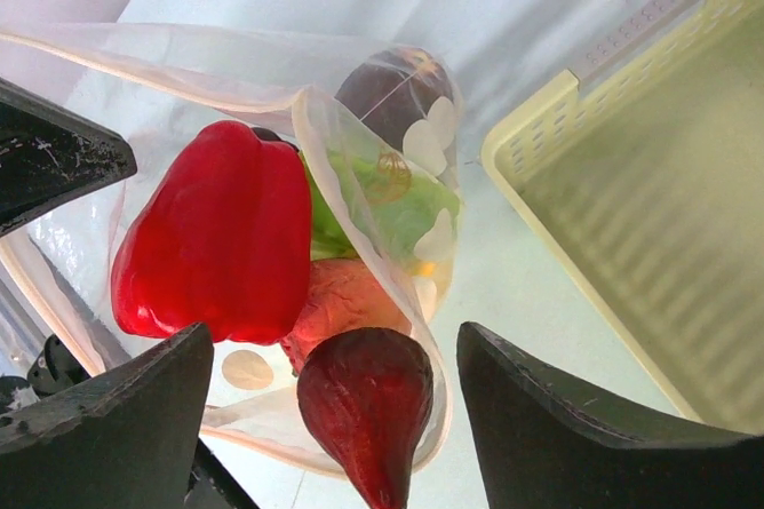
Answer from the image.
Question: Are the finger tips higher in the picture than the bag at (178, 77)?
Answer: No.

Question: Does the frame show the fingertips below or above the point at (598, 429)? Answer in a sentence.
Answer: In the frame, the fingertips are above the point at (598, 429).

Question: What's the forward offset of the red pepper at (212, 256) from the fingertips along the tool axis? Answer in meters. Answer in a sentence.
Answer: The axial distance from the jaws to the red pepper at (212, 256) is 0.033 m.

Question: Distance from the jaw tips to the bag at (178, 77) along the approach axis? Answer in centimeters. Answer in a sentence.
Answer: The bag at (178, 77) lies ahead of the gripper tips, along the gripper axis, by 4.5 cm.

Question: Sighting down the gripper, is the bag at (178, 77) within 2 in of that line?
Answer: no

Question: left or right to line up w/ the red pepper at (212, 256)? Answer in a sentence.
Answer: The red pepper at (212, 256) lies to the gripper's left.

